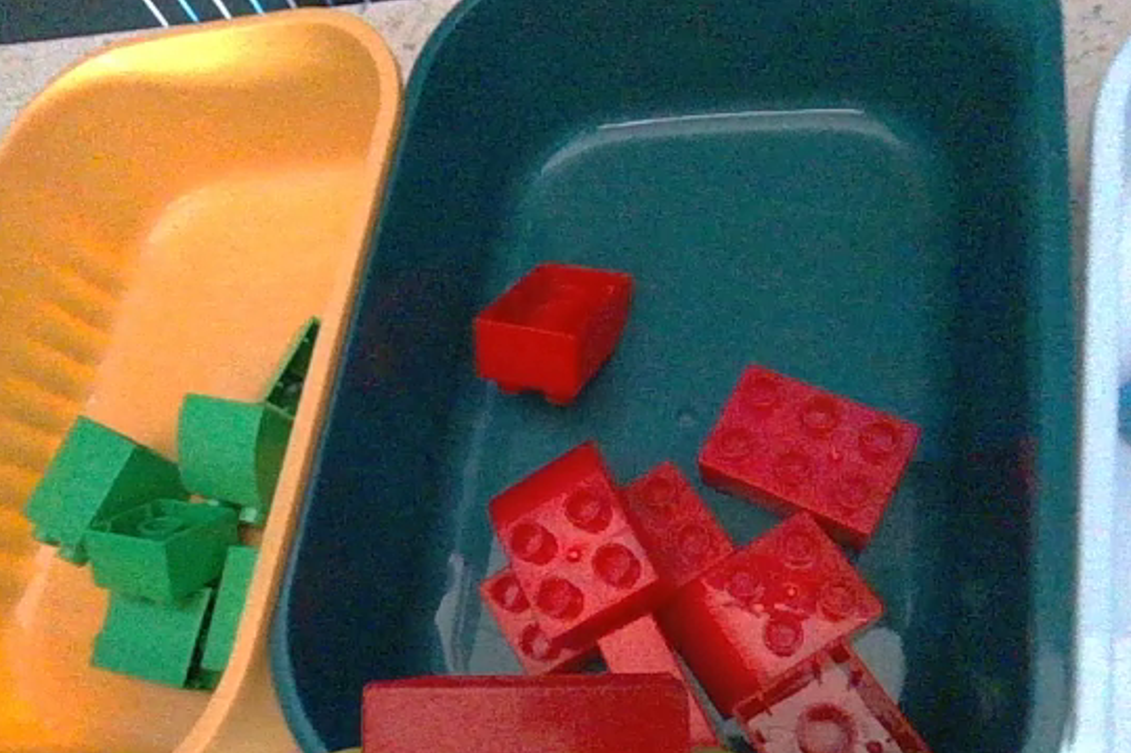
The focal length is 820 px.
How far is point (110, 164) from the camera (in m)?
0.310
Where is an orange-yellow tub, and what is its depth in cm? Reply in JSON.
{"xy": [171, 210], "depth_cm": 32.9}
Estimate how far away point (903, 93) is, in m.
0.238
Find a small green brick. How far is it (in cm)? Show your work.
Position in the image: (101, 472)
Edge pixels: (69, 560), (137, 444)
Size in the image = √((137 - 69)² + (560 - 444)²) = 134 px
Physical size ≈ 4.3 cm
Depth = focal length × physical size / size in the image = 820 × 4.3 / 134 = 26.3 cm
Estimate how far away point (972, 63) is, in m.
0.211
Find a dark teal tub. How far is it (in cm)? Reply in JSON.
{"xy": [819, 162], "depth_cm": 25.5}
